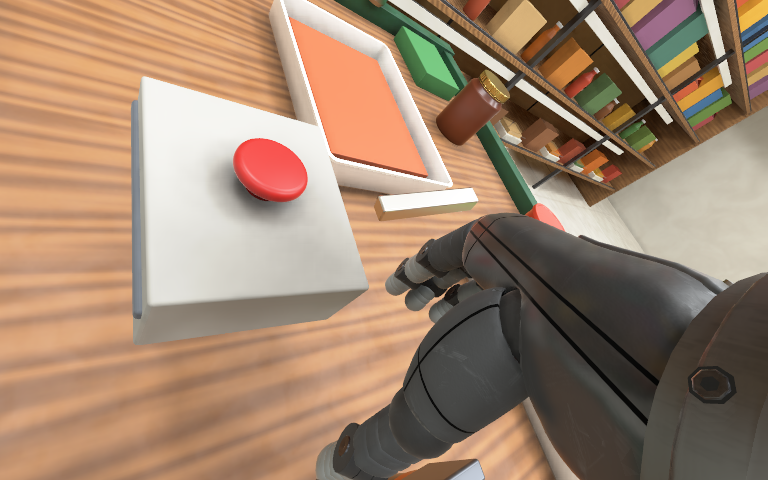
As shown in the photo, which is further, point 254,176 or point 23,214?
point 23,214

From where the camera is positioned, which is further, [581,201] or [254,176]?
[581,201]

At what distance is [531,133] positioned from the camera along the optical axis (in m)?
2.716

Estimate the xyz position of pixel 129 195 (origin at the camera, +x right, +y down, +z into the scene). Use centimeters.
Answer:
(-24.4, -4.3, 32.4)

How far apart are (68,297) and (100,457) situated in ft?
0.390

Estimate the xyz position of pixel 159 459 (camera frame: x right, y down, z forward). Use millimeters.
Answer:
(-162, 159, 243)

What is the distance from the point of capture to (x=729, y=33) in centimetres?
225.1

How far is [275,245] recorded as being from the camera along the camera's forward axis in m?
0.161

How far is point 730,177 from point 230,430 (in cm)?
633.8

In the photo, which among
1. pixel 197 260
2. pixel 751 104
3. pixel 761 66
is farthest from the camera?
pixel 751 104

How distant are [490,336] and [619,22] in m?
2.454

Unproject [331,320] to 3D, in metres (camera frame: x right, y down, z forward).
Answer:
(-0.060, 0.092, 0.387)

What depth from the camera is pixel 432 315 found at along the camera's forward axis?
0.180m

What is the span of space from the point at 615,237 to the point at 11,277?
5.428 meters

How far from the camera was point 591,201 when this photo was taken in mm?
4478

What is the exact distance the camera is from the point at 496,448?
43.6 centimetres

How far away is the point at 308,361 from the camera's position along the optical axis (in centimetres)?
34.6

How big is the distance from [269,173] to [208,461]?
0.787 feet

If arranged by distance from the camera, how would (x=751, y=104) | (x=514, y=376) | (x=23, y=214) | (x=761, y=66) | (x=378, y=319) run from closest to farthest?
1. (x=514, y=376)
2. (x=23, y=214)
3. (x=378, y=319)
4. (x=761, y=66)
5. (x=751, y=104)

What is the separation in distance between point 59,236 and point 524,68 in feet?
7.113

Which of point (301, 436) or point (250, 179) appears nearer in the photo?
point (250, 179)

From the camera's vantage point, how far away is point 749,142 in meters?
4.317

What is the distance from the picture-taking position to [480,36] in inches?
63.96
